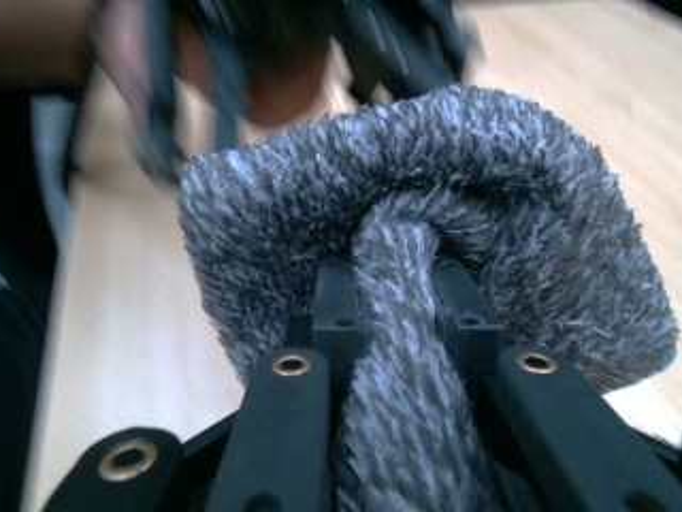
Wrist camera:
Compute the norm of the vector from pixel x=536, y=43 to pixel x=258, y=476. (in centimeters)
50.6
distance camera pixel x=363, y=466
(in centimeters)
6.3
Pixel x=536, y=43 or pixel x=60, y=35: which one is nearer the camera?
pixel x=60, y=35
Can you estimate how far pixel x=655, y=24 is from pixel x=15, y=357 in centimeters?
64.8
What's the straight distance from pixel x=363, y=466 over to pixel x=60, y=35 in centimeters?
29.5
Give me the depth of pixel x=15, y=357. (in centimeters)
26.5
